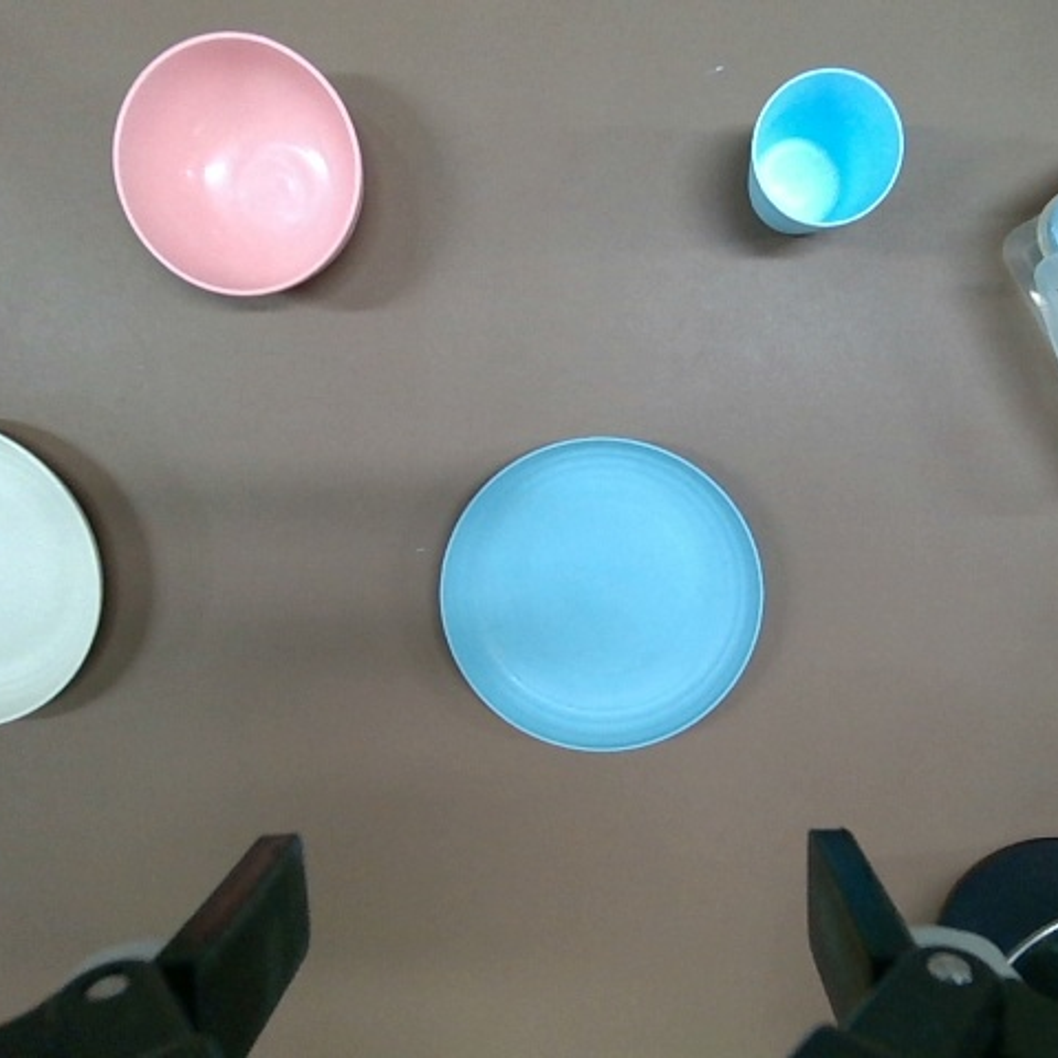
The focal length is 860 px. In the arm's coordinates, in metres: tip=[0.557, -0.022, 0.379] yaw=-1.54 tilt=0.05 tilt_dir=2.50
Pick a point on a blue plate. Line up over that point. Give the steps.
Blue plate: pixel (602, 571)
Spot straight below the gripper: (610, 535)
Error right in the image ≈ -0.006 m
Error up in the image ≈ -0.024 m
Image right, in the arm's axes = (cos(yaw), sin(yaw)) = (cos(-1.54), sin(-1.54)) = (0.031, -1.000)
Image up, in the arm's axes = (-sin(yaw), cos(yaw)) = (1.000, 0.031)
Move = error right × image right + error up × image up = -0.006 × (0.031, -1.000) + (-0.024) × (1.000, 0.031) = (-0.024, 0.005) m
New position = tip + move = (0.557, -0.022) + (-0.024, 0.005) = (0.533, -0.017) m
Distance to move = √((-0.024)² + 0.005²) = 0.025 m
Lined up to begin with (within 0.02 m)? 0.025 ≥ 0.02, so no
